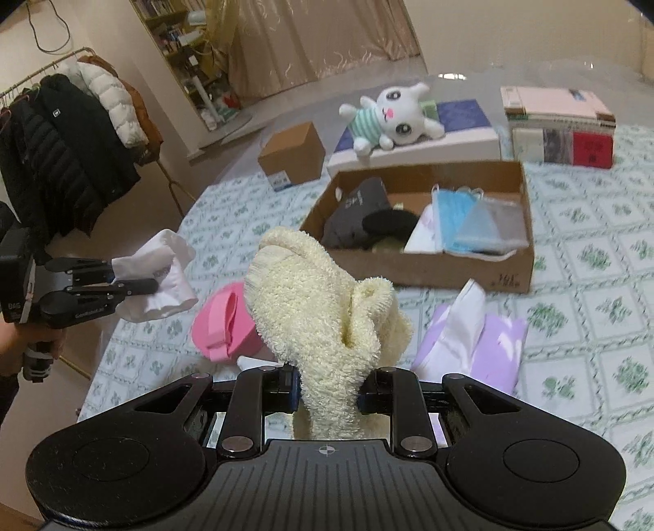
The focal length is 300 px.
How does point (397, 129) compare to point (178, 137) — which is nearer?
point (397, 129)

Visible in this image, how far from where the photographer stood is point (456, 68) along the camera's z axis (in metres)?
1.013

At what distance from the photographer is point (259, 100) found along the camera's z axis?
80.49 inches

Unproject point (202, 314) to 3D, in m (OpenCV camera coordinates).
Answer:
(-0.136, 0.035, 0.318)

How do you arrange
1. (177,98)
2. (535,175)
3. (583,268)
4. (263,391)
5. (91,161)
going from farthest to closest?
(177,98)
(91,161)
(535,175)
(583,268)
(263,391)

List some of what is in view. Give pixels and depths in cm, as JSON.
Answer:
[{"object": "fluffy cream-yellow terry sock", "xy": [319, 311], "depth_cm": 11.3}, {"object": "open shallow brown cardboard box", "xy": [409, 266], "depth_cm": 36.3}, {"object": "flat blue-and-white box", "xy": [450, 131], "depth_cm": 52.9}, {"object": "small closed brown carton", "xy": [292, 155], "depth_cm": 66.6}, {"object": "striped green shirt", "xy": [368, 124], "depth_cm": 53.9}]

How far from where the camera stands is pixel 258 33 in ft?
5.258

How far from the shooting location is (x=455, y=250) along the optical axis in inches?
13.74

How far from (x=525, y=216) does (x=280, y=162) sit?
54.7 cm

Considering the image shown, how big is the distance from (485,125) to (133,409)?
678 mm

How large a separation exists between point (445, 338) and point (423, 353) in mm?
24

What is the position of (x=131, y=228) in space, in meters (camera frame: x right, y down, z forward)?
(-1.052, -0.292, 1.391)

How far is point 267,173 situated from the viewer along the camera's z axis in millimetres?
707

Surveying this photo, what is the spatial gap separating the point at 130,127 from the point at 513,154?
1.283 meters

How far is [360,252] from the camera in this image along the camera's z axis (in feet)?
1.251

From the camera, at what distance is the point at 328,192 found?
0.530 m

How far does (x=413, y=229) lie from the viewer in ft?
1.412

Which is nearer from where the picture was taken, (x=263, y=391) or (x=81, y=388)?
(x=263, y=391)
